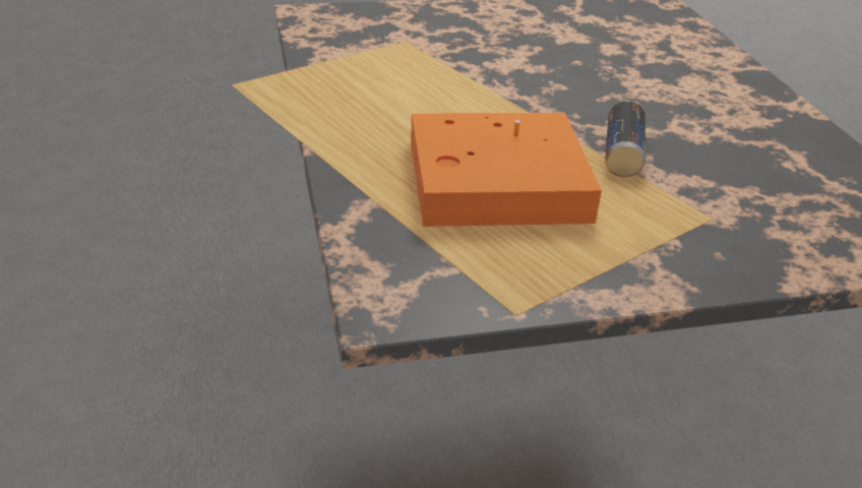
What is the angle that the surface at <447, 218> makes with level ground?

about 90 degrees

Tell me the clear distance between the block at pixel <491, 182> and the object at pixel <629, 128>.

about 39 mm

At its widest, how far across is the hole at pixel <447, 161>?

about 31 mm

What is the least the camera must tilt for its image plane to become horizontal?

about 54 degrees

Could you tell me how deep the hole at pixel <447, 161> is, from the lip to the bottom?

about 6 mm

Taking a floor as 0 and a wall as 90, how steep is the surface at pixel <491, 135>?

about 0 degrees

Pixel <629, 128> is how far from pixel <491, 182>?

about 243 mm

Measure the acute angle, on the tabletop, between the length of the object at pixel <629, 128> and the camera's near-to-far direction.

about 10 degrees

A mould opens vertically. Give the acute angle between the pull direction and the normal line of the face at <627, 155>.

about 90 degrees

